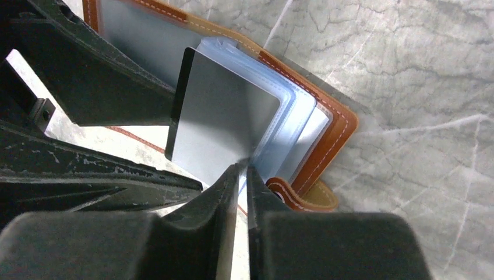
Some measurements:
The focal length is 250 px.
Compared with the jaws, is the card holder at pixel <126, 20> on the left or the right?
Left.
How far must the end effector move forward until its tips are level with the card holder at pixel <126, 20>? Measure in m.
About 0.080 m.
